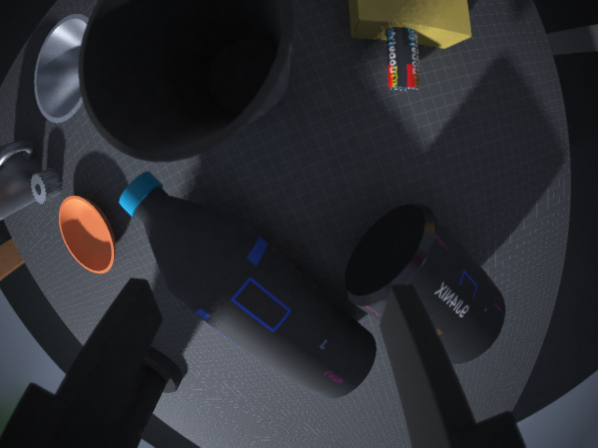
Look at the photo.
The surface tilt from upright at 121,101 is 7°.
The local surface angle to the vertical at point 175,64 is 7°.
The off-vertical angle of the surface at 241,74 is 90°.
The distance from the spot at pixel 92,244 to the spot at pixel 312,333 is 0.231 meters.
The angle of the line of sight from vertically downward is 24°.
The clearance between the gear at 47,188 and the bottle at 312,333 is 0.128 meters.
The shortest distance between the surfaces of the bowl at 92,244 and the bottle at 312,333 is 0.053 meters.
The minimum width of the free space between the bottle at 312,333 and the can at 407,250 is 0.017 meters.
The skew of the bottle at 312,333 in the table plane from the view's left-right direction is 45°.
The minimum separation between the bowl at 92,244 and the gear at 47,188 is 0.021 meters.
